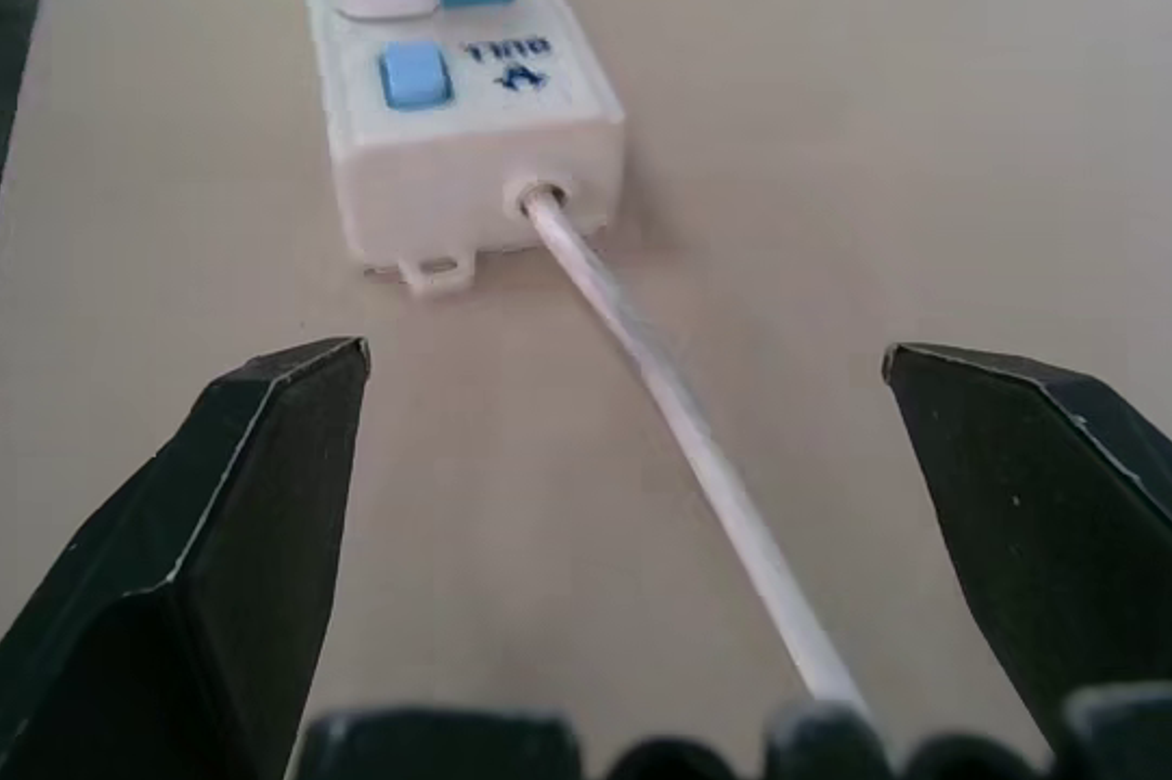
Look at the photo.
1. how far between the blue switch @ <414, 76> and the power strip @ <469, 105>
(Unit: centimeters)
1.2
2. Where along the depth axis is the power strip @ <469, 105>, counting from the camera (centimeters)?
17.1
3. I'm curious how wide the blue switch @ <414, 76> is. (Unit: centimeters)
1.3
